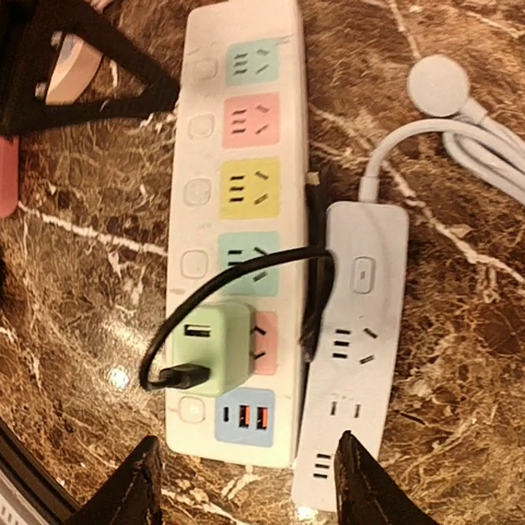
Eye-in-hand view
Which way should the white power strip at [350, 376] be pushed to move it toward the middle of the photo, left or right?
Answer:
left
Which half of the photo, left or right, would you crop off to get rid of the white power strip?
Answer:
right
